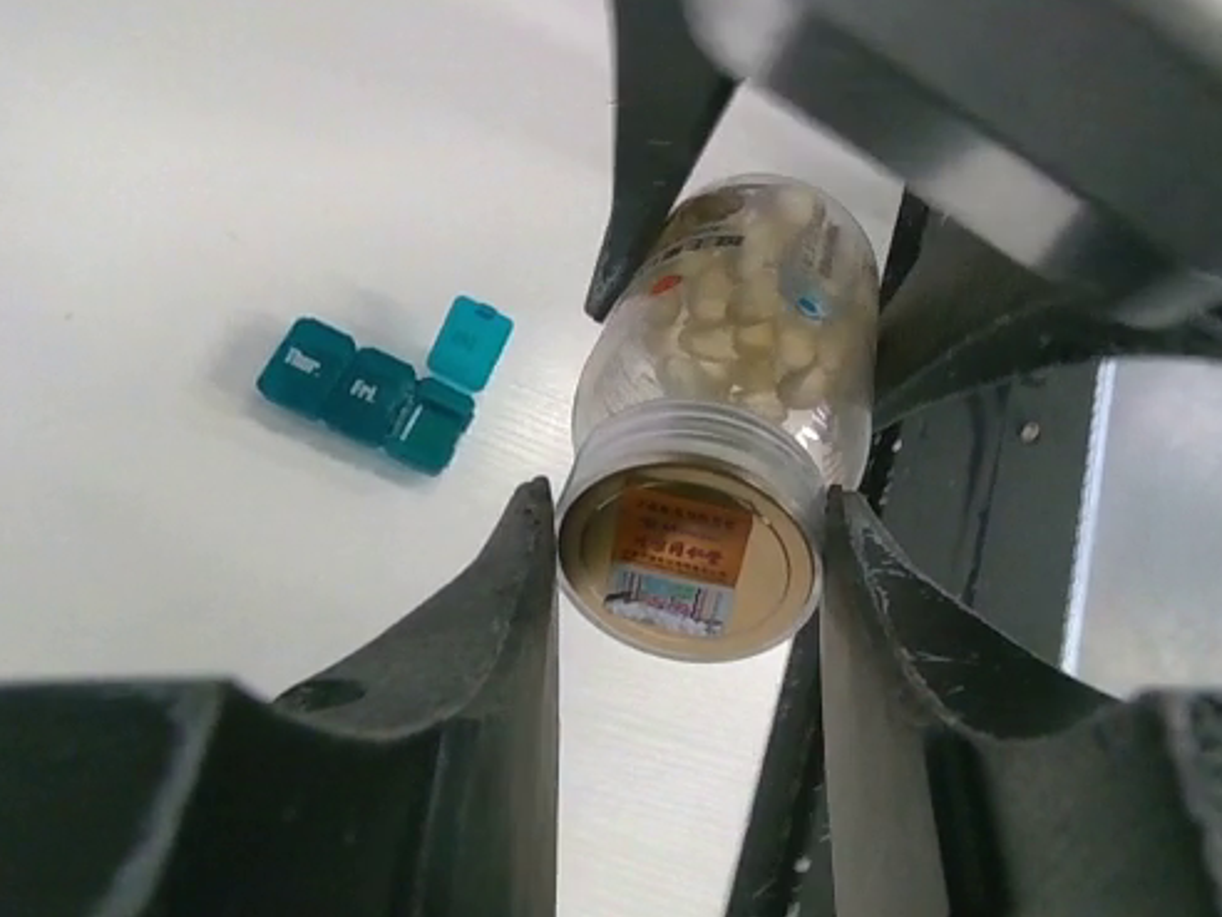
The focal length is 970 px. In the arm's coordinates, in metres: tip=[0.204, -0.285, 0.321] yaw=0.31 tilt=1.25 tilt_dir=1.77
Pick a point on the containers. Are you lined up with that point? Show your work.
Containers: at (376, 391)
Where the gripper would land, going straight down: (709, 507)
Offset right in the image ~ -0.069 m
Offset up in the image ~ 0.113 m
Image right, in the arm's axes = (cos(yaw), sin(yaw)) = (cos(0.31), sin(0.31)) = (0.952, 0.305)
Image up, in the arm's axes = (-sin(yaw), cos(yaw)) = (-0.305, 0.952)
Move = offset right * image right + offset up * image up = -0.069 * (0.952, 0.305) + 0.113 * (-0.305, 0.952) = (-0.100, 0.087) m
Goal = tip + move = (0.204, -0.285) + (-0.100, 0.087) = (0.104, -0.198) m
Length of the move = sqrt((-0.100)**2 + 0.087**2) = 0.133 m
Lined up (within 0.02 m)? 0.133 >= 0.02, so no
